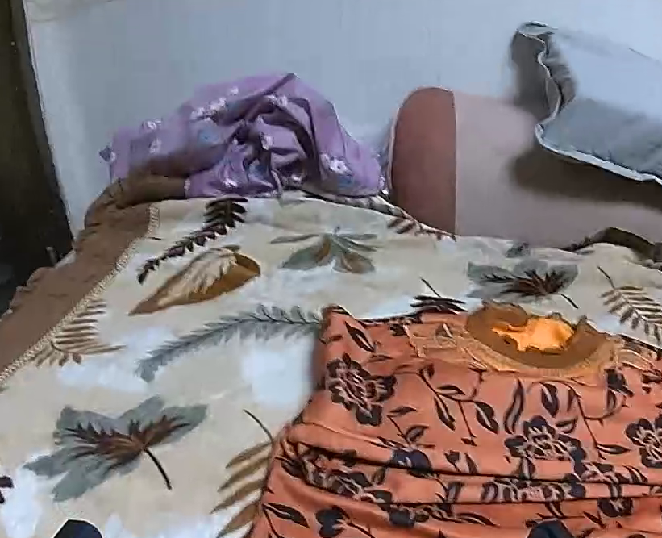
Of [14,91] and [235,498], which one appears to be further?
[14,91]

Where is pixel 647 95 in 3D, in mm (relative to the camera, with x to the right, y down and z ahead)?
(494, -307, 641)

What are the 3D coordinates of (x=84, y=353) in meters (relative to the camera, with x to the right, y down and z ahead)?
(-0.284, 0.087, 0.516)

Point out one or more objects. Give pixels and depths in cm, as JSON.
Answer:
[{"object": "leaf-patterned blanket", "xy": [7, 393], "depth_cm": 44.8}, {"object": "pink bolster", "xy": [475, 175], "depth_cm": 76.2}, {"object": "crumpled purple cloth", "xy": [241, 143], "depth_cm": 79.2}]

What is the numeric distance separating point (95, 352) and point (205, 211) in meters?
0.330

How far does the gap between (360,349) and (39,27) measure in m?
1.155

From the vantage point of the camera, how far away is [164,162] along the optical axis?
78.9 cm

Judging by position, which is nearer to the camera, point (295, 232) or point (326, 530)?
point (326, 530)

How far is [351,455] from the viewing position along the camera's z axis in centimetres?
35.3

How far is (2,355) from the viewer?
1.678 feet

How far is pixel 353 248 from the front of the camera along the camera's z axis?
2.311ft

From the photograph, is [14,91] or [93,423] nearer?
[93,423]

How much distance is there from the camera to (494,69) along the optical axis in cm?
93.8

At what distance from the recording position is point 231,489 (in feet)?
1.139

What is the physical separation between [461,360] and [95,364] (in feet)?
1.288

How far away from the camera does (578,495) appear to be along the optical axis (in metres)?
0.322

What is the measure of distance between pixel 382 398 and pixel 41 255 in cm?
105.1

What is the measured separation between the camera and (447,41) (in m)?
0.936
